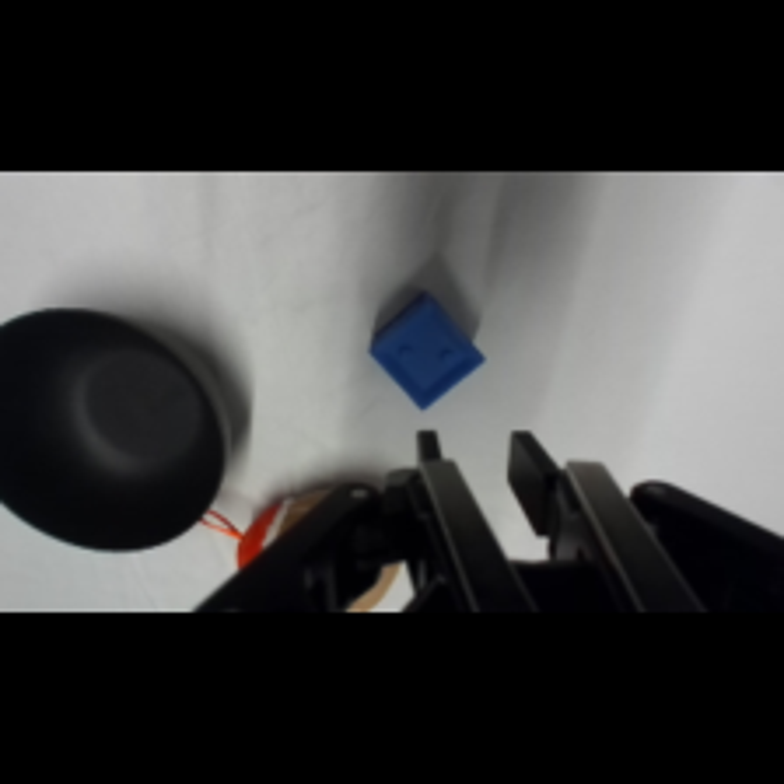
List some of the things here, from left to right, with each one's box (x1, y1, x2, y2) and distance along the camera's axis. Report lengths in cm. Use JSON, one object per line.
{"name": "black bowl", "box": [0, 312, 228, 553], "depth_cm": 34.6}
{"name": "blue cube", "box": [371, 294, 483, 410], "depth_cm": 27.5}

